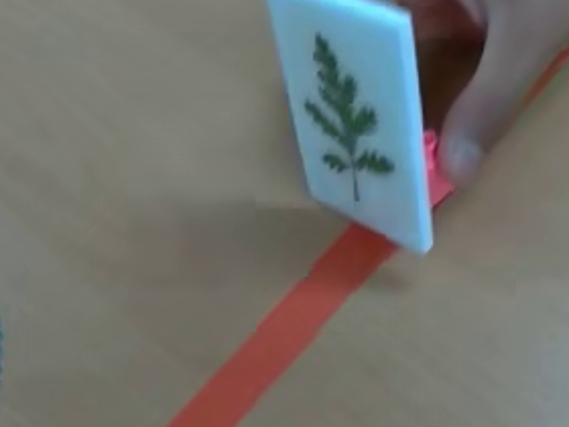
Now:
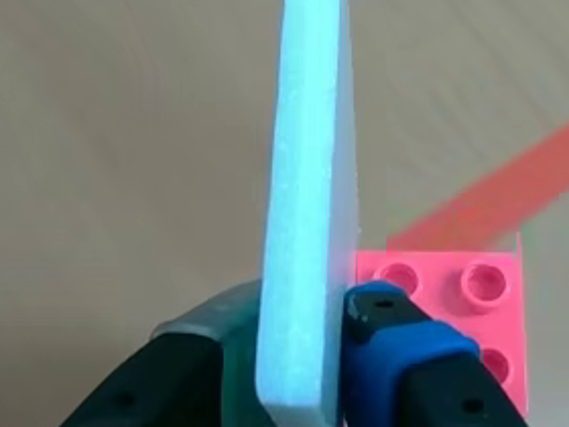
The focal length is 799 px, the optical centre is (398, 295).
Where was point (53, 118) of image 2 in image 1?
[245, 84]
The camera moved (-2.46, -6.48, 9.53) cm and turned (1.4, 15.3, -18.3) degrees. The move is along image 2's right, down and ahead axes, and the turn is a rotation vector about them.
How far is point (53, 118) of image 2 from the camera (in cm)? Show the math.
Same point in image 1: (245, 84)
Lens distortion: small
Corrected for the turn = (245, 84) rotated by (-1.4, -15.3, 18.3) degrees = (92, 13)
Parallax in y = 13 - 118 = -105 px
Pixels from centre = 13 - 295 = -282 px
Depth = (focal length * move down - pixels from centre * move ahead) / parallax = (799 * (-6.48) - (-282) * 9.53) / (-105) = (-5177.52 - (-2687.46)) / (-105) = -2490.06 / (-105) = 23.7 cm
